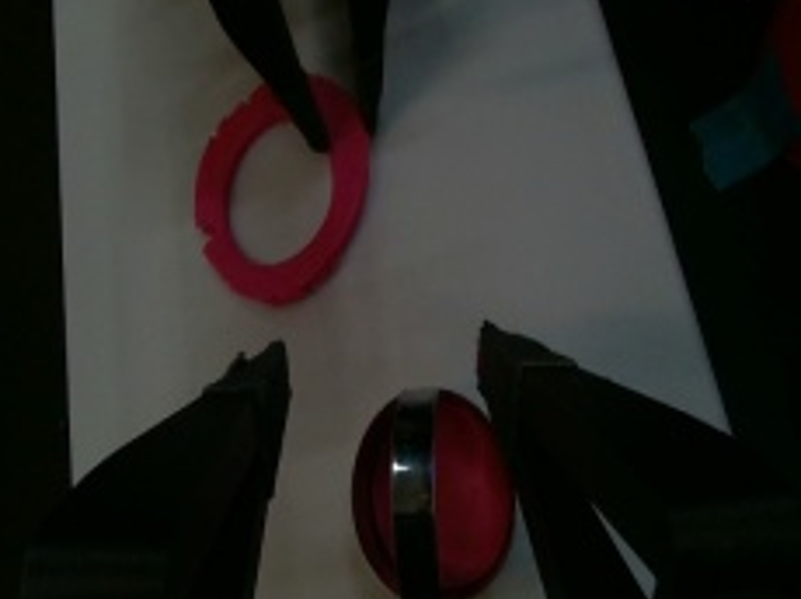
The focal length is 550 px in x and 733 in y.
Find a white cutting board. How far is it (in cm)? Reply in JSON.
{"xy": [510, 186], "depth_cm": 23.0}
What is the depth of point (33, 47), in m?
0.325
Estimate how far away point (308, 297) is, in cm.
24.6
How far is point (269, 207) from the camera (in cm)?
25.9
